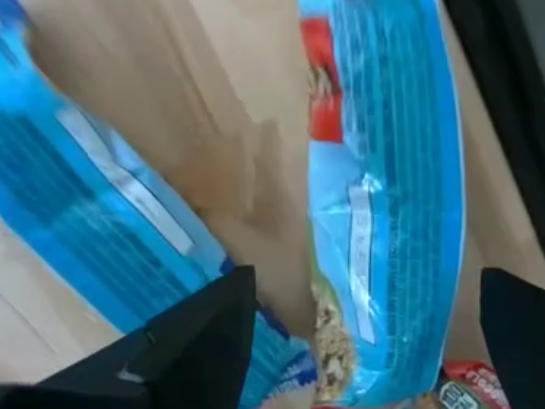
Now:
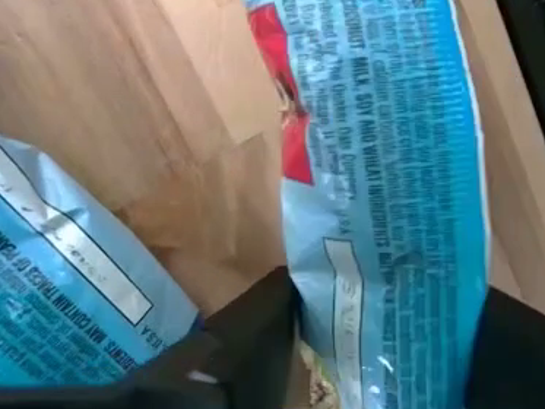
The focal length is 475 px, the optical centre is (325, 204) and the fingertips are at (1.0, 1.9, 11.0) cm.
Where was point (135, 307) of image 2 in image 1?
[183, 245]
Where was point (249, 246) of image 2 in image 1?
[262, 208]
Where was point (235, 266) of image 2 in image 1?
[253, 223]
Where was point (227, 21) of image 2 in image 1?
[250, 32]
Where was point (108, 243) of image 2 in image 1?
[162, 195]
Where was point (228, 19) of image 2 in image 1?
[251, 31]
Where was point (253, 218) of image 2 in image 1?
[266, 184]
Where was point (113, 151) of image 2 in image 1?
[161, 129]
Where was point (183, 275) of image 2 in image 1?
[213, 229]
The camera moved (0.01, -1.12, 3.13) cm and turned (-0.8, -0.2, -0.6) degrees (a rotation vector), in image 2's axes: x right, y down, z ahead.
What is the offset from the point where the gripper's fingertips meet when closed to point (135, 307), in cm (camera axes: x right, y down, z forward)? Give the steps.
Same point in image 1: (183, 245)
Lens distortion: small
With the camera's turn undone = (183, 245) rotated by (0.8, 0.2, 0.6) degrees = (185, 237)
Parallax in y = 237 - 307 = -70 px
Pixels from centre = 237 - 204 = 33 px
Depth = (focal length × move down - pixels from centre × move ahead) / parallax = (475 × (-1.12) - 33 × 3.13) / (-70) = (-532 - 103.29) / (-70) = -635.29 / (-70) = 9.1 cm
Right of the camera = (x - centre x) × depth / focal length = (135 - 325) × 9.1 / 475 = -3.6 cm
Down from the camera = (y - centre y) × depth / focal length = (307 - 204) × 9.1 / 475 = 2.0 cm
Offset = (right, down, depth) - fingertips = (-3.6, 2.0, 9.1) - (1.0, 1.9, 11.0) = (-4.6, 0.1, -1.9) cm
Between the fingers? maybe
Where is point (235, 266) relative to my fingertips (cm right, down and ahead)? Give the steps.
Same point in image 1: (253, 223)
Lens distortion: small
With the camera's turn undone = (253, 223) rotated by (0.8, 0.2, 0.6) degrees = (255, 216)
Parallax in y = 216 - 266 = -50 px
Pixels from centre = 216 - 204 = 12 px
Depth = (focal length × move down - pixels from centre × move ahead) / parallax = (475 × (-1.12) - 12 × 3.13) / (-50) = (-532 - 37.56) / (-50) = -569.56 / (-50) = 11.4 cm
Right of the camera = (x - centre x) × depth / focal length = (235 - 325) × 11.4 / 475 = -2.2 cm
Down from the camera = (y - centre y) × depth / focal length = (266 - 204) × 11.4 / 475 = 1.5 cm
Offset = (right, down, depth) - fingertips = (-2.2, 1.5, 11.4) - (1.0, 1.9, 11.0) = (-3.2, -0.4, 0.4) cm
Between the fingers? maybe
